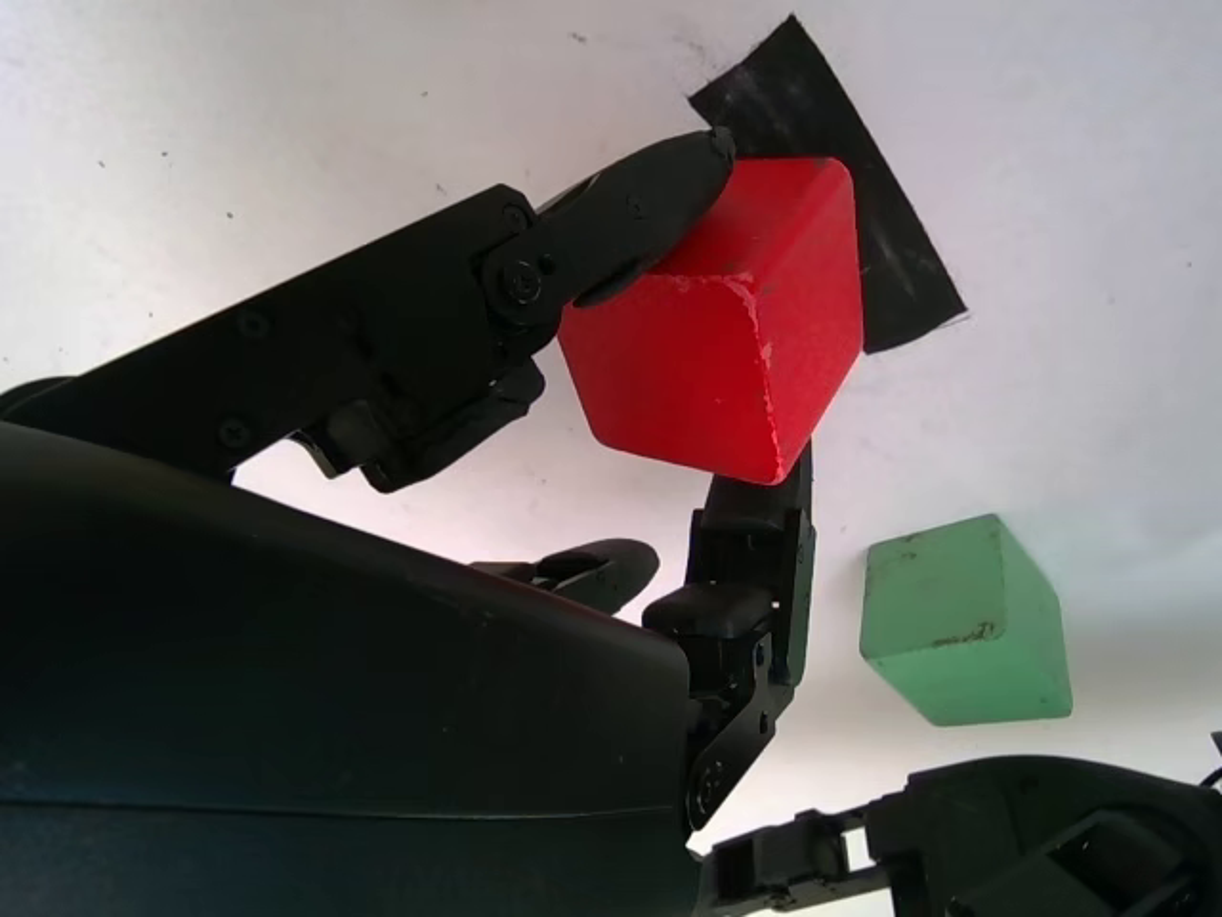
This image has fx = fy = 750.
Operator: Find the true width of the green block. (in millimetres) Tell me briefly.
Robot: Roughly 71 millimeters.
